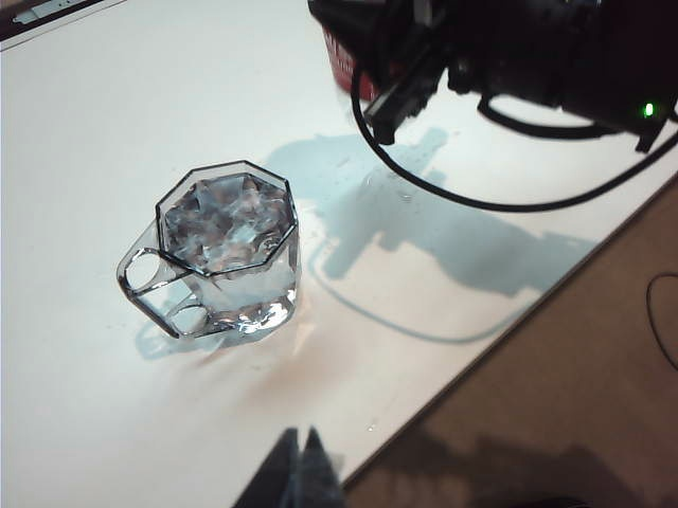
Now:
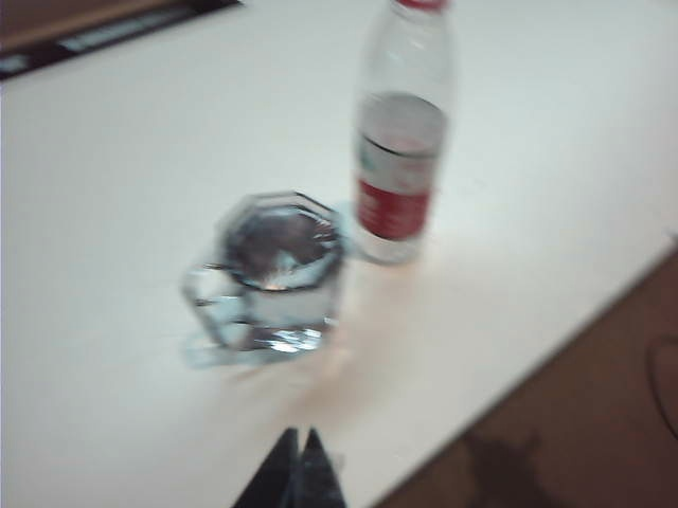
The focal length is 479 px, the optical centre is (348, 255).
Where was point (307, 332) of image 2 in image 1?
[268, 310]
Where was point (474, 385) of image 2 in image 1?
[447, 349]
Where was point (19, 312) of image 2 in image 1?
out of view
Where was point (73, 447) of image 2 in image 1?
[27, 452]
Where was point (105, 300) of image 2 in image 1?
[47, 292]
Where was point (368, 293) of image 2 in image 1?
[332, 261]
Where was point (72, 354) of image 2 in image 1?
[17, 353]
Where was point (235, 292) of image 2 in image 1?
[178, 278]
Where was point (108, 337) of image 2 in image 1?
[54, 332]
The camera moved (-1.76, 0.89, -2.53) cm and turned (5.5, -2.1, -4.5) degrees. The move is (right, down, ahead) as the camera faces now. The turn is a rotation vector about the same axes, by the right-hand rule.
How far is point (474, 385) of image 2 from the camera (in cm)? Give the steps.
Same point in image 1: (447, 349)
Lens distortion: small
Corrected for the turn = (447, 349) rotated by (-5.5, 2.1, 4.5) degrees = (458, 407)
Disparity in y = 407 − 385 = 22 px
Pixels from centre = 407 − 255 = 152 px
Depth = (focal length × move down − pixels from centre × move ahead) ÷ disparity = (479 × 0.89 − 152 × (-2.53)) ÷ 22 = (426.31 − (-384.56)) ÷ 22 = 810.87 ÷ 22 = 36.9 cm
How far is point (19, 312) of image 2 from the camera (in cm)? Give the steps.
Same point in image 1: out of view, so can't triangulate
Depth by eye ≈ 37.3 cm
